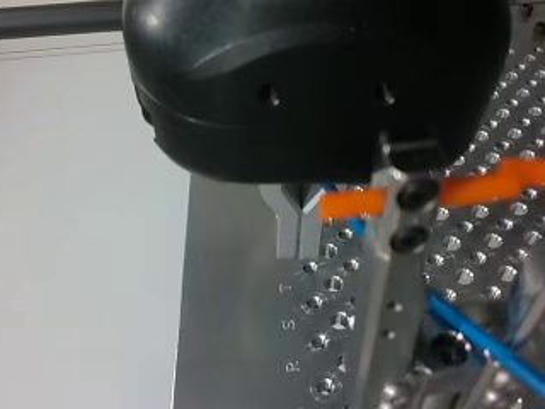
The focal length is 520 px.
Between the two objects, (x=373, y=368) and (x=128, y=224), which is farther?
(x=128, y=224)

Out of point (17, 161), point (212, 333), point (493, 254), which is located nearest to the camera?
point (212, 333)

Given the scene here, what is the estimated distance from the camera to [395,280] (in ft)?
0.215

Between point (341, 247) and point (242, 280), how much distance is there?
52 mm

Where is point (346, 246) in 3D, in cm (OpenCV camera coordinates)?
(3.7, 2.1, 25.9)

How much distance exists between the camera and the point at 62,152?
3.495 feet

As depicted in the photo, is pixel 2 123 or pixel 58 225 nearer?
pixel 58 225

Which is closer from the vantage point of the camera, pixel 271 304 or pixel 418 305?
pixel 418 305

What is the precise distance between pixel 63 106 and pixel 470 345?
1.182 m

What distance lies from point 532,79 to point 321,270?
21.4 cm

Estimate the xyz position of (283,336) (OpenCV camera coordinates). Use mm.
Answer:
(5, 58, 225)

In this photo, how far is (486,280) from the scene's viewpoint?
0.792 feet

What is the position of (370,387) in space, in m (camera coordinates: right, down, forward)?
(0.016, 0.031, 0.086)

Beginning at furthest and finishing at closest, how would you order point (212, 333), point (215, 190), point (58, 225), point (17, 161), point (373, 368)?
point (17, 161) > point (58, 225) > point (215, 190) > point (212, 333) > point (373, 368)

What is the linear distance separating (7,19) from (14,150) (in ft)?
2.036

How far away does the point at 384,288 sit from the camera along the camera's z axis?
0.067 m

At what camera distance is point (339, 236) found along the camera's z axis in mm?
264

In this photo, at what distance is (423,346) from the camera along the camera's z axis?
0.287 ft

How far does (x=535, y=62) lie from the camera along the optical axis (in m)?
0.366

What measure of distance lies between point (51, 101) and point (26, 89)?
81 millimetres

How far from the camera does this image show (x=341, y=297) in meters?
0.238

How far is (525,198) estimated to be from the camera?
27.6 cm

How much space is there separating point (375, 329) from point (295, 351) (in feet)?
0.499
